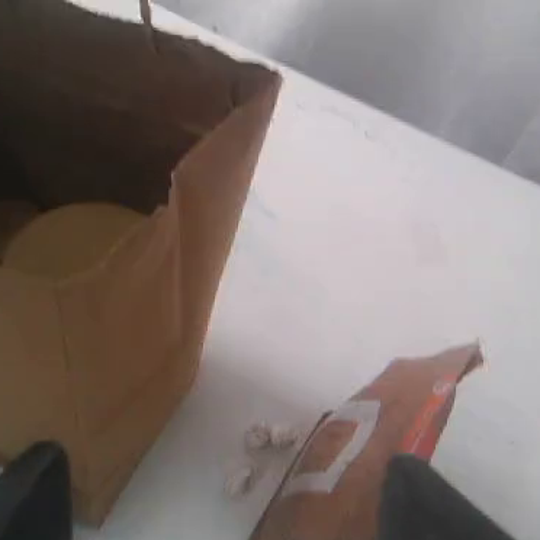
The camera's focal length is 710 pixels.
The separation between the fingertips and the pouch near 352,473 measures 256mm.
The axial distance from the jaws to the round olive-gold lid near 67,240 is 262mm.
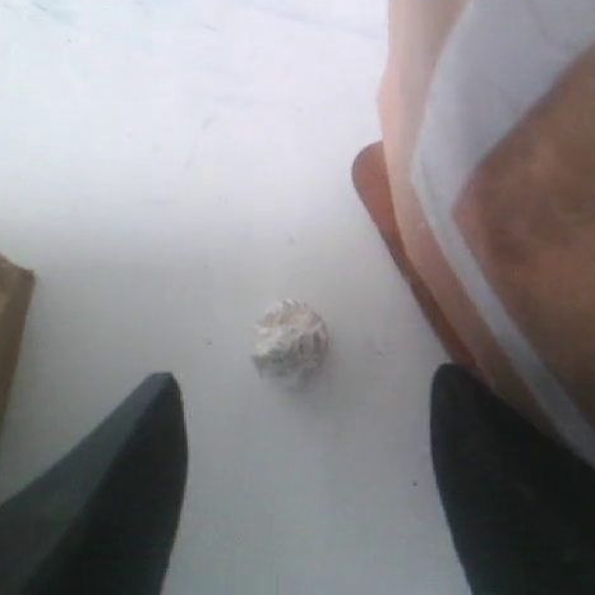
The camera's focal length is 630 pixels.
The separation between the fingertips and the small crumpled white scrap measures 32mm.
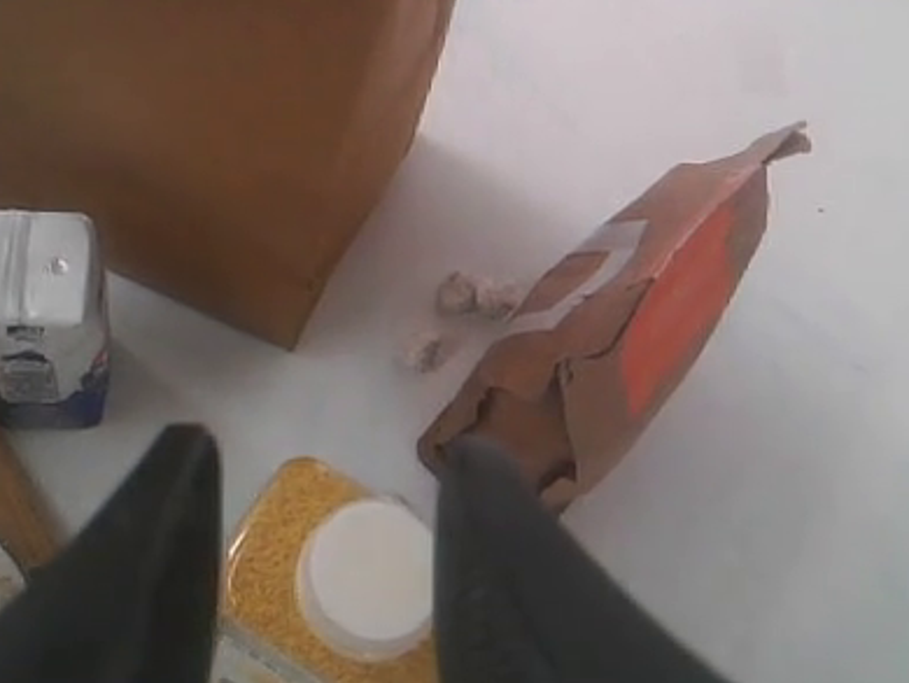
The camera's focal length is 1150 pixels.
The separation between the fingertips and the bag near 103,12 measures 235mm.
